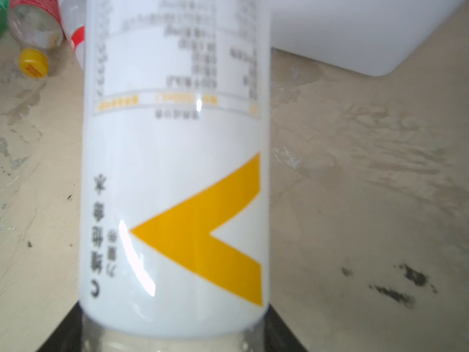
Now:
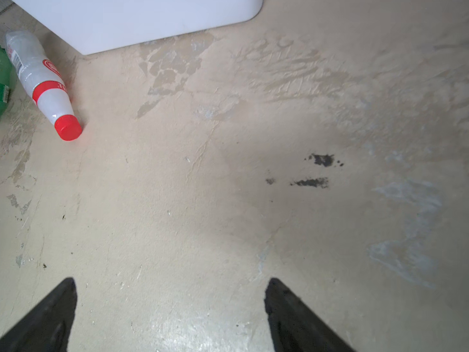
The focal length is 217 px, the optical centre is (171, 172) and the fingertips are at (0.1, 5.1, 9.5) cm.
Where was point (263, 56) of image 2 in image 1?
[377, 126]
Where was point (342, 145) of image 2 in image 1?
[442, 270]
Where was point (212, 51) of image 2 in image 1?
[317, 90]
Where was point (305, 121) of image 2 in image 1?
[407, 224]
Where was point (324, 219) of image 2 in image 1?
[398, 341]
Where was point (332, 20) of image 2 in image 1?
out of view
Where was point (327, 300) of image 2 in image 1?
out of view
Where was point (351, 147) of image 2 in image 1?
[451, 277]
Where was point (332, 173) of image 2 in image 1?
[421, 296]
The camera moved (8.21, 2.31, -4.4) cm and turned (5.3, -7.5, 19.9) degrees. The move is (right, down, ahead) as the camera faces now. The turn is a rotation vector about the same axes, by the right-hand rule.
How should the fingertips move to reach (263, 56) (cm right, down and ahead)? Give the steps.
Match in image 1: (377, 126)
Lens distortion: small
With the camera's turn undone = (377, 126) rotated by (-5.3, 7.5, -19.9) degrees = (401, 62)
Disparity in x = 401 - 263 = 138 px
Pixels from centre = 401 - 171 = 230 px
Depth = (focal length * move right - pixels from centre * move ahead) / disparity = (217 * 8.21 - 230 * (-4.4)) / 138 = (1781.57 - (-1012)) / 138 = 2793.57 / 138 = 20.2 cm
Right of the camera ~ 8.6 cm
Down from the camera ~ -10.2 cm
From the fingertips = (right, down, depth) - fingertips = (8.6, -10.2, 20.2) - (0.1, 5.1, 9.5) = (8.5, -15.3, 10.7) cm
Between the fingers? no
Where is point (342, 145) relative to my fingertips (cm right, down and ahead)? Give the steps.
Match in image 1: (442, 270)
Lens distortion: small
With the camera's turn undone = (442, 270) rotated by (-5.3, 7.5, -19.9) degrees = (568, 188)
Disparity in x = 568 - 342 = 226 px
Pixels from centre = 568 - 171 = 397 px
Depth = (focal length * move right - pixels from centre * move ahead) / disparity = (217 * 8.21 - 397 * (-4.4)) / 226 = (1781.57 - (-1746.8)) / 226 = 3528.37 / 226 = 15.6 cm
Right of the camera = (x - centre x) * depth / focal length = (342 - 171) * 15.6 / 217 = 12.3 cm
Down from the camera = (y - centre y) * depth / focal length = (145 - 172) * 15.6 / 217 = -1.9 cm
From the fingertips = (right, down, depth) - fingertips = (12.3, -1.9, 15.6) - (0.1, 5.1, 9.5) = (12.2, -7.0, 6.1) cm
Between the fingers? no
